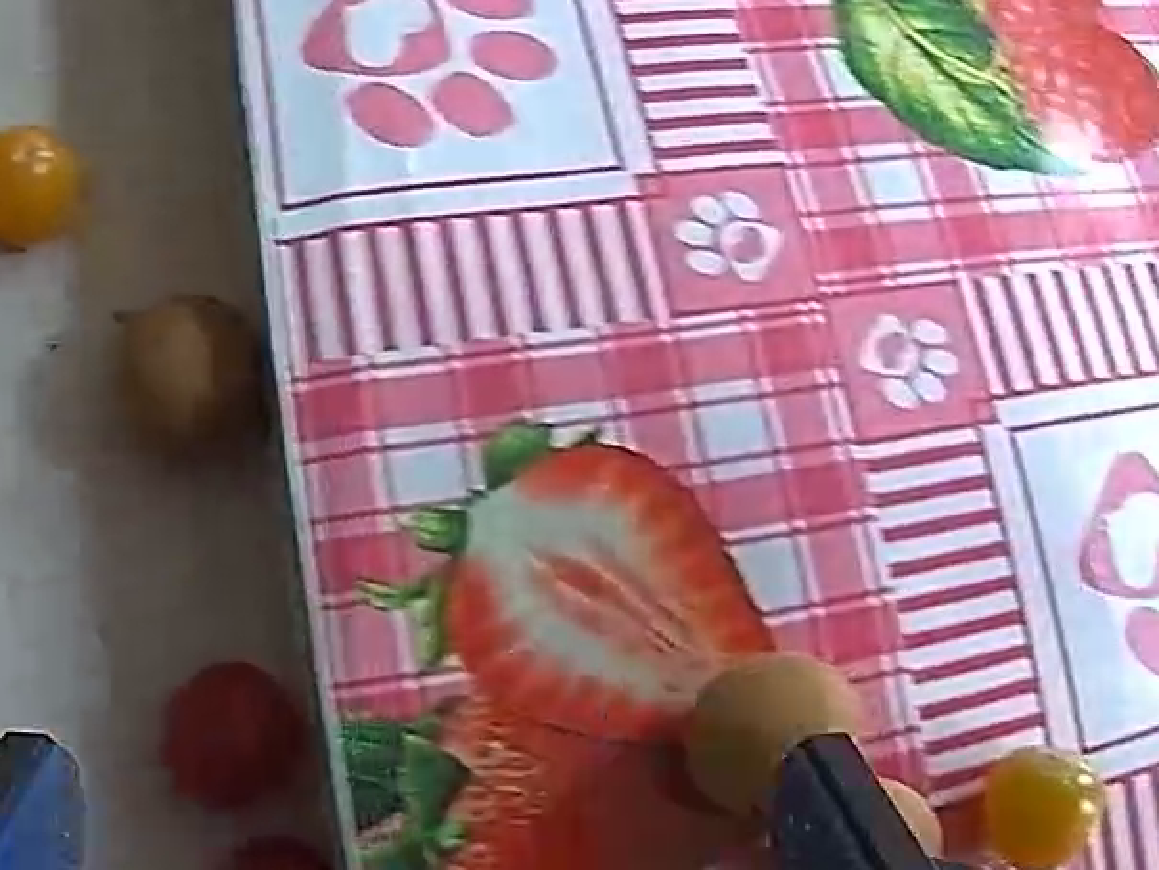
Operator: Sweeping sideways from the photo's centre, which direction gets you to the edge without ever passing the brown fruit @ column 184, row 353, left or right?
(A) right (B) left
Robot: A
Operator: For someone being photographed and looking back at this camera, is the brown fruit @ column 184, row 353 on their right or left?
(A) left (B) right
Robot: B
